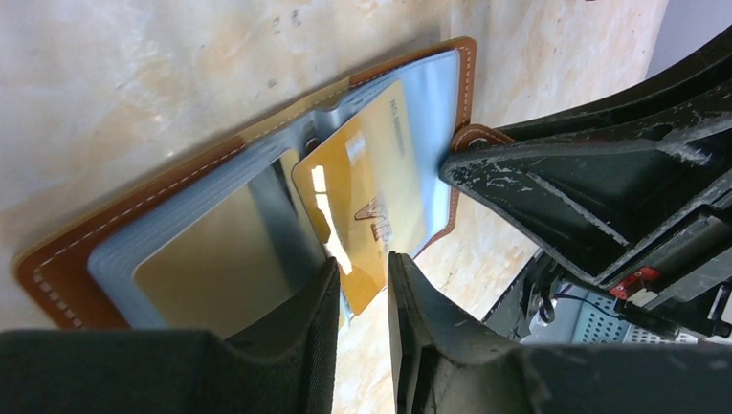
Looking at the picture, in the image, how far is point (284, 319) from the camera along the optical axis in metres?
0.089

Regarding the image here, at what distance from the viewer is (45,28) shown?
0.077 metres

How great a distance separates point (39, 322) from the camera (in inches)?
3.62

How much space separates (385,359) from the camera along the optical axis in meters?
0.233

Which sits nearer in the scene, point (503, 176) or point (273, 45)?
point (273, 45)

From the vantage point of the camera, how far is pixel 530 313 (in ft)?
1.437

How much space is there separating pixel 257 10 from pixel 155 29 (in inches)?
1.07

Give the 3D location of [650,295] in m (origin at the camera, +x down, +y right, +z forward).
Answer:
(0.035, 0.111, 0.159)

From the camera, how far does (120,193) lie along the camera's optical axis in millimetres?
96

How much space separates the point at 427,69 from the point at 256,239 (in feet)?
0.283

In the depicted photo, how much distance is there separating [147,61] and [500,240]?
0.916 feet

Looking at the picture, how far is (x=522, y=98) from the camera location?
25.8 centimetres

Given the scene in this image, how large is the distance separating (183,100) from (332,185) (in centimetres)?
5.3

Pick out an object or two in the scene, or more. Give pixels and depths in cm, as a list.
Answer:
- gold card (378, 196): 15.8 cm

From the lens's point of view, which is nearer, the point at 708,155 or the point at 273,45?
the point at 273,45

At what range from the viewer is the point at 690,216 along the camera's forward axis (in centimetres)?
14.1

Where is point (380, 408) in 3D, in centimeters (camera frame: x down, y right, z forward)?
(12.3, 0.9, 24.9)

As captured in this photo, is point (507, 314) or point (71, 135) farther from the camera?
point (507, 314)
